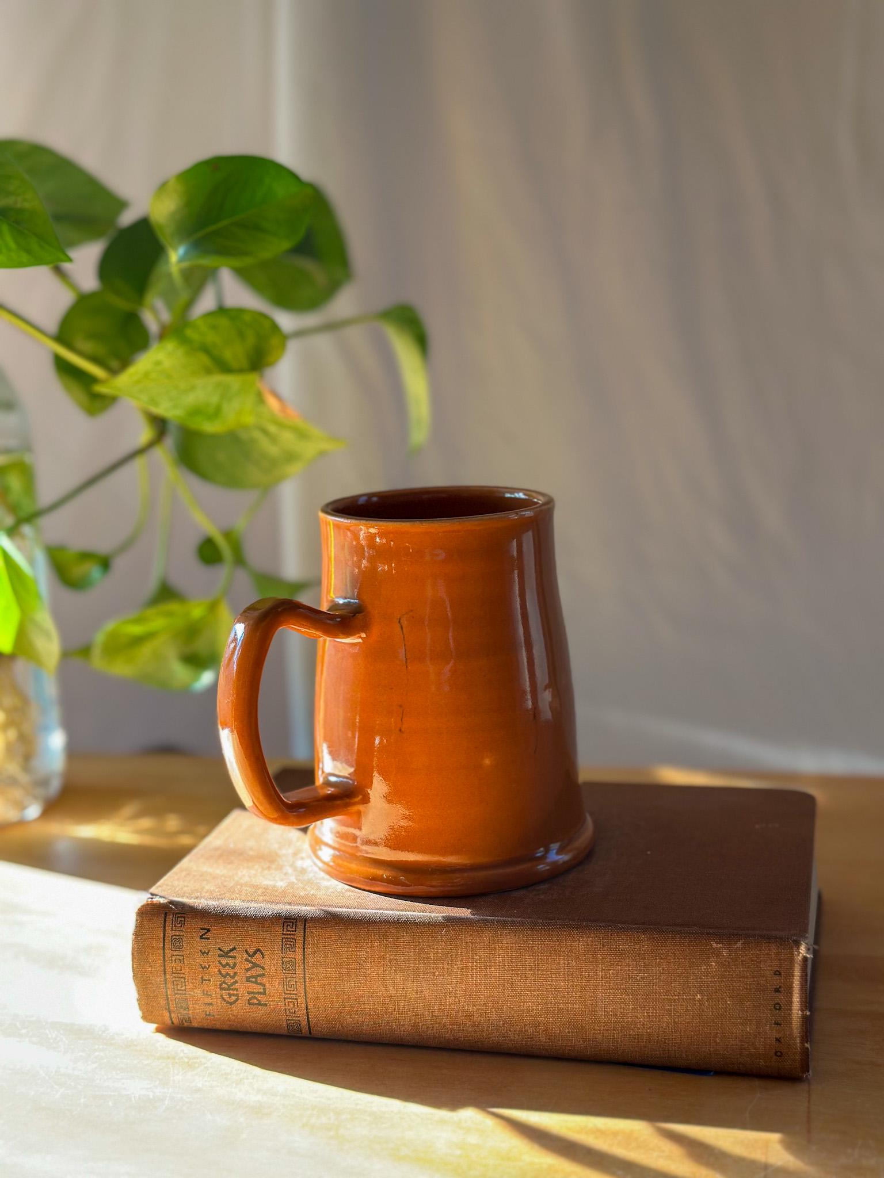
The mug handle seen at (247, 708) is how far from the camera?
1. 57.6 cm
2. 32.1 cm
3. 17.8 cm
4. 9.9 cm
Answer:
1. 57.6 cm
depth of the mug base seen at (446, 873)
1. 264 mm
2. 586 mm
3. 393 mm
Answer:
2. 586 mm
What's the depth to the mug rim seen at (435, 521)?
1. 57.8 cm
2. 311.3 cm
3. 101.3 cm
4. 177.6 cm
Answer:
1. 57.8 cm
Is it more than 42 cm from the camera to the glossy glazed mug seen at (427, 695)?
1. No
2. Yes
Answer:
2. Yes
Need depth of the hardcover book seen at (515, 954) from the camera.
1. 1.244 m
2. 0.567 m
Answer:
2. 0.567 m
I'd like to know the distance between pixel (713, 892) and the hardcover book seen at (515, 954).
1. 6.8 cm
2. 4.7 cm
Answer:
1. 6.8 cm
